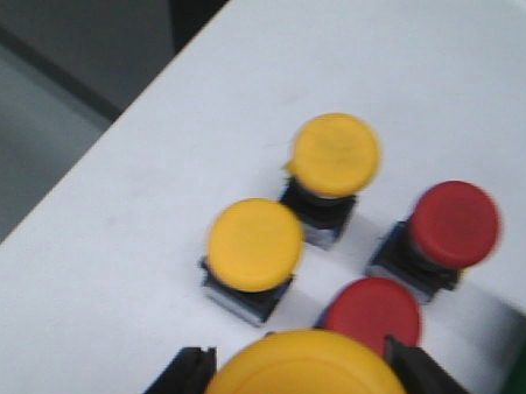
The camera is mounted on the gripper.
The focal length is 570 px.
> If the yellow button seen at [256, 238] and the red button seen at [453, 224] got mixed up and traded places, where would the yellow button seen at [256, 238] sit relative to the red button seen at [453, 224] afterward, right or left?
(A) left (B) right
(B) right
> For someone standing behind the camera and looking the same way, is the red button seen at [453, 224] to their left or right?
(A) left (B) right
(B) right
